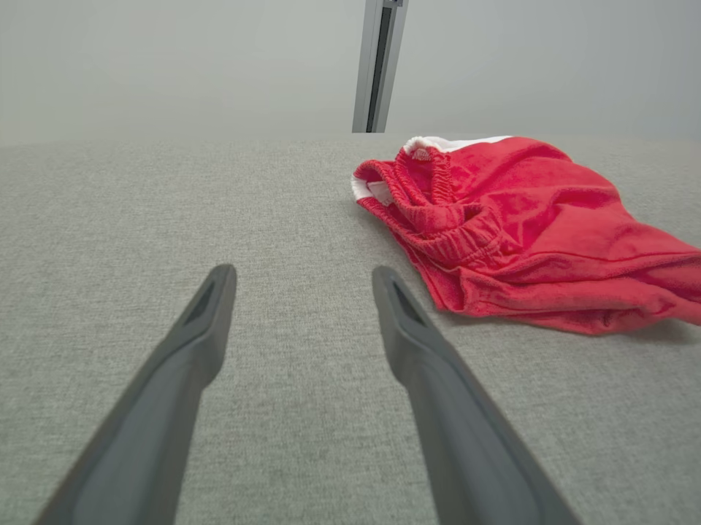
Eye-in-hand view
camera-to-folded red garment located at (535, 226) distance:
21 centimetres
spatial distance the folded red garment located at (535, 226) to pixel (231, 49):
58 centimetres
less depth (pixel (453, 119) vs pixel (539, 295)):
pixel (539, 295)
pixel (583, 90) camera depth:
75 centimetres
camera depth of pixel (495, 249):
18 centimetres
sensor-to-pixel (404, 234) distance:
21 centimetres
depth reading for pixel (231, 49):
57 centimetres
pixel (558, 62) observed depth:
70 centimetres
